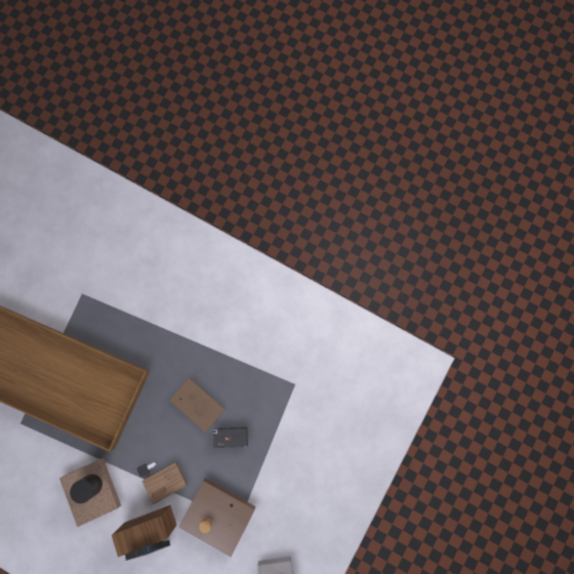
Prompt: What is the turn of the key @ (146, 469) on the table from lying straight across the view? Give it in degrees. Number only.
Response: 28

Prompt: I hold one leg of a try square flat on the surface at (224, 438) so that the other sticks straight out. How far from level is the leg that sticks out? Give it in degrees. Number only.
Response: 90

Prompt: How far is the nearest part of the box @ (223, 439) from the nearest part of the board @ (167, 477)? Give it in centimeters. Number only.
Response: 8.7

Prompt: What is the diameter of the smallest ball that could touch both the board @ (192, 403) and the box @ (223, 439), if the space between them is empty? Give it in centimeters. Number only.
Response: 0.9

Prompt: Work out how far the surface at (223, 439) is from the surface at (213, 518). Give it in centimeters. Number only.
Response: 15.8

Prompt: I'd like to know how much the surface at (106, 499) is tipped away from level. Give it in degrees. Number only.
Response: 0

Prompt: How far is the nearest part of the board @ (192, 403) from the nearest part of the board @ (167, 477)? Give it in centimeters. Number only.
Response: 8.6

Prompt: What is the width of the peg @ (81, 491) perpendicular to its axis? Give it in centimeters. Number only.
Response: 4.5

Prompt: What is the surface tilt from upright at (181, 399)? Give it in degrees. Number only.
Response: 90

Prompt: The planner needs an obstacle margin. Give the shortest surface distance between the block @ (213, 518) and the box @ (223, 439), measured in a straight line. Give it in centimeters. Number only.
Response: 6.8

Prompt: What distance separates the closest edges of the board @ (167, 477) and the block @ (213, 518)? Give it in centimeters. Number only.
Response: 2.6

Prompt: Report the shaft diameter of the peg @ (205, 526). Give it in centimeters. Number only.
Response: 2.3

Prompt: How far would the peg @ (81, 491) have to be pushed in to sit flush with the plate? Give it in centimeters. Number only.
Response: 5.2

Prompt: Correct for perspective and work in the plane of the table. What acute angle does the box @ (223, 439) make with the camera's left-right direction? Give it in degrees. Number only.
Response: 3

